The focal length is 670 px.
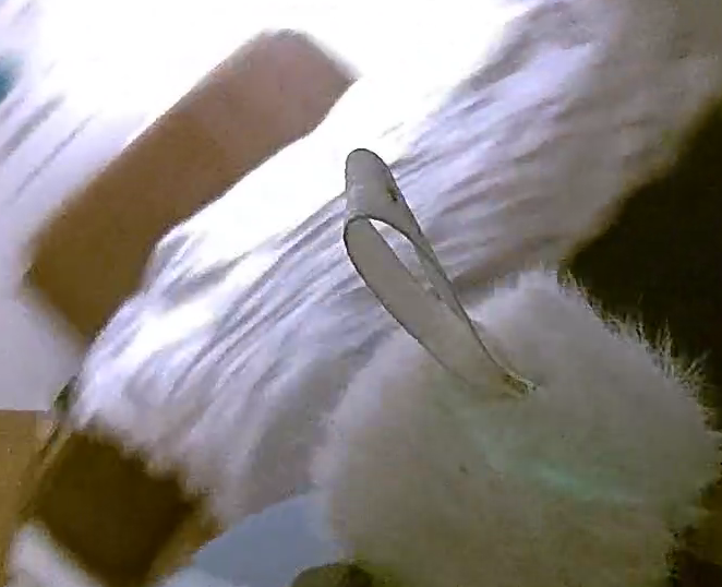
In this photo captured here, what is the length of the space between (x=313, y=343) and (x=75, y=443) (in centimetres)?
162.2

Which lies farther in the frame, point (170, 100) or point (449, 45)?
point (170, 100)

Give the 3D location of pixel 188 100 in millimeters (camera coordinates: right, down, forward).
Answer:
(-728, -780, 2638)

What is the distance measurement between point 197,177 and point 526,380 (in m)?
2.678

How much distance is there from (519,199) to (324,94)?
7.298 ft

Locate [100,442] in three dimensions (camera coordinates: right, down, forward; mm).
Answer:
(-878, 462, 2089)

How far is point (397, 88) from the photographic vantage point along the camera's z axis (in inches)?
90.75

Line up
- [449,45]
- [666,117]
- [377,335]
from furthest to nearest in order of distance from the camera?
[449,45] → [666,117] → [377,335]

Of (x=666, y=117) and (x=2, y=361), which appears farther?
(x=2, y=361)

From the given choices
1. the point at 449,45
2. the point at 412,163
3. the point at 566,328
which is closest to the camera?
the point at 566,328

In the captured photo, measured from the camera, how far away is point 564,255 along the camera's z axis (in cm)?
74.6

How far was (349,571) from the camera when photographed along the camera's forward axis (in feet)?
0.317

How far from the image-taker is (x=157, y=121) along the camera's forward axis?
2.588 meters

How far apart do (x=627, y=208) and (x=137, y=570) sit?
2028 millimetres

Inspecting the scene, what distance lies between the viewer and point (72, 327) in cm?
241.6

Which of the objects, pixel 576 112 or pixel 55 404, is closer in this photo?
pixel 576 112

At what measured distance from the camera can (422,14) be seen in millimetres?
2365

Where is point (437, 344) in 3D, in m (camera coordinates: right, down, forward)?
(0.011, 0.007, 0.100)

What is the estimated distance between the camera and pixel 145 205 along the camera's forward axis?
2548 mm

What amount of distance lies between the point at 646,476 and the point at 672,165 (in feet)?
2.723

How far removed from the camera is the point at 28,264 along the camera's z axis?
237.9 cm

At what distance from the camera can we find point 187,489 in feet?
7.185
